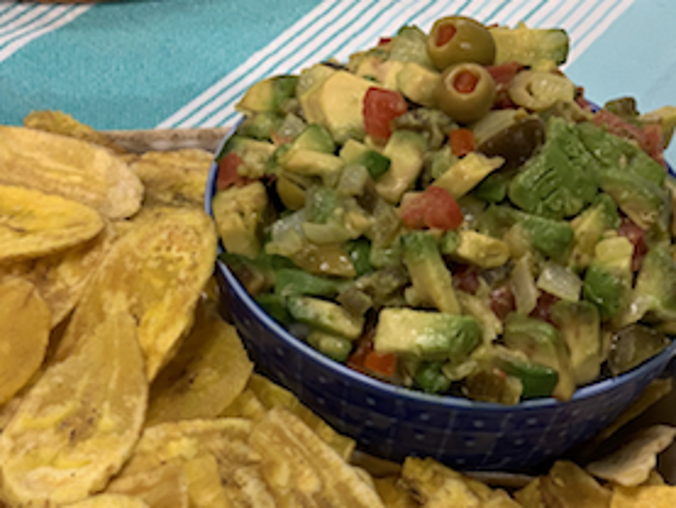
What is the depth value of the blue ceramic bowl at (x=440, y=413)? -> approximately 55.3cm
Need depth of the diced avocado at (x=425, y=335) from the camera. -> approximately 53.6cm
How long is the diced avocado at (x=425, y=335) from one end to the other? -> approximately 3.2cm
